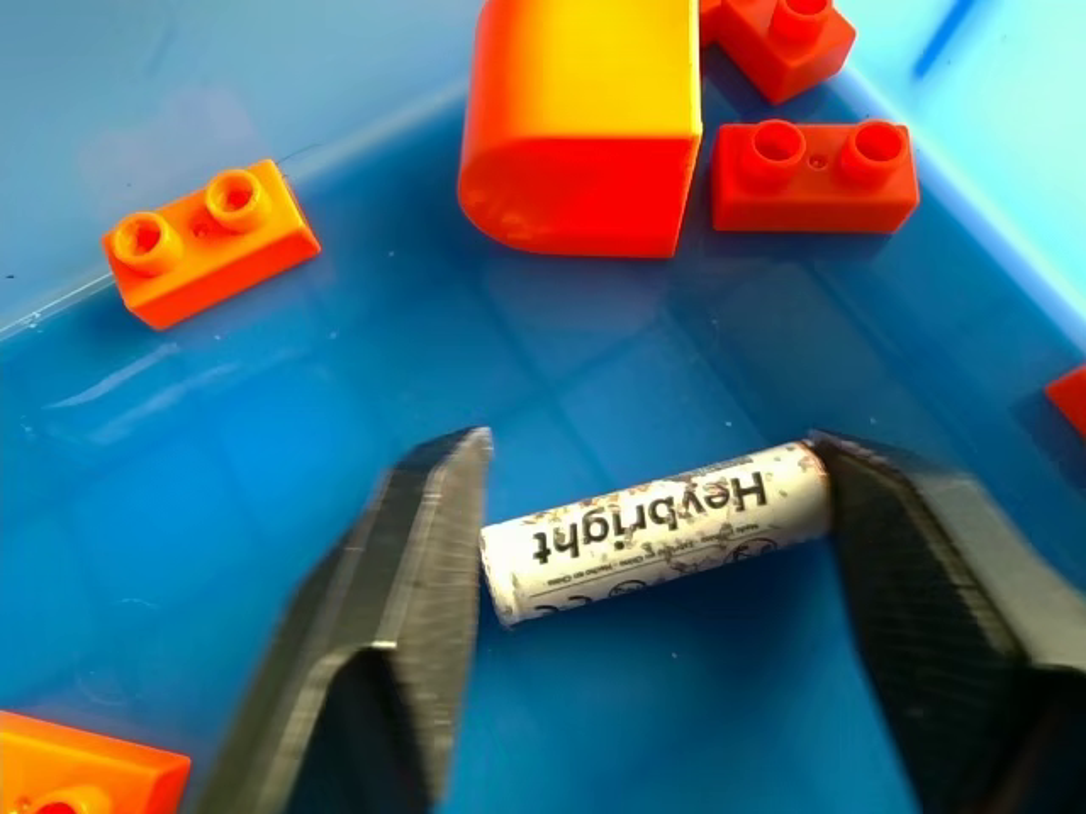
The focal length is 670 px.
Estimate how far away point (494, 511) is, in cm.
10.7
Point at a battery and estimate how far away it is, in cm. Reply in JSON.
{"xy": [657, 529], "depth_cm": 9.2}
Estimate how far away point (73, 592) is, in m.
0.11
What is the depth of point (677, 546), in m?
0.09
